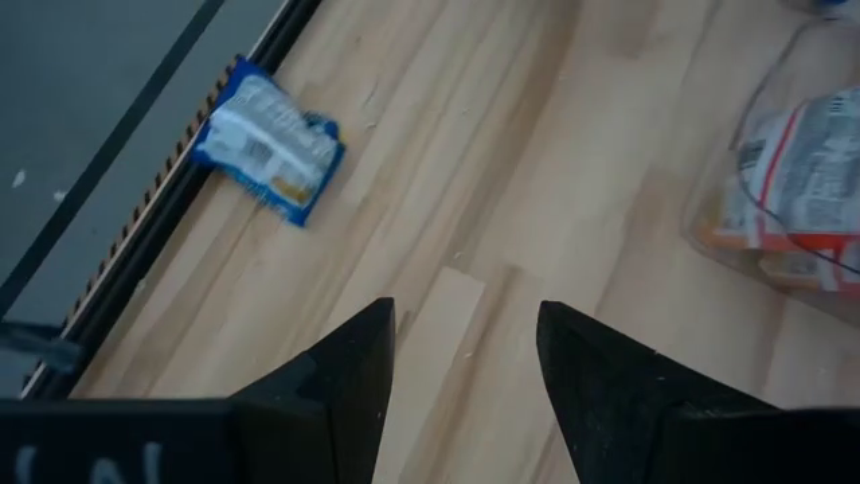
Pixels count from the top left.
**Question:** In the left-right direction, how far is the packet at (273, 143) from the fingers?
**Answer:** Left: 15 centimeters.

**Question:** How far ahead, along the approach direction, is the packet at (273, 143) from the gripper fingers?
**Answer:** 30 centimeters.

